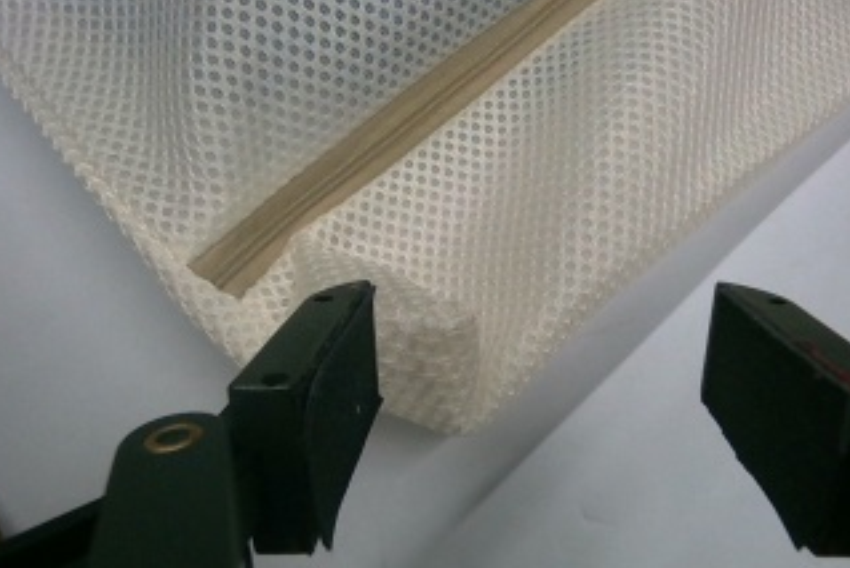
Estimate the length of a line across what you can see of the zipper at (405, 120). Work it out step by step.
Real size ≈ 1.4 cm
Edge pixels: (390, 101), (422, 140)
Size in pixels = √((422 − 390)² + (140 − 101)²) = 50 px
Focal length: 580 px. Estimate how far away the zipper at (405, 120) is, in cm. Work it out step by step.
Distance = focal length × real size ÷ size in pixels = 580 × 1.4 ÷ 50 = 16.2 cm
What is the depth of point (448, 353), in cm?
10.3
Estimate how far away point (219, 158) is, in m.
0.150
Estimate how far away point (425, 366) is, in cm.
10.6
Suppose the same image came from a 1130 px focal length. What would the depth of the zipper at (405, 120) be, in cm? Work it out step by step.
Distance = focal length × real size ÷ size in pixels = 1130 × 1.4 ÷ 50 = 31.6 cm
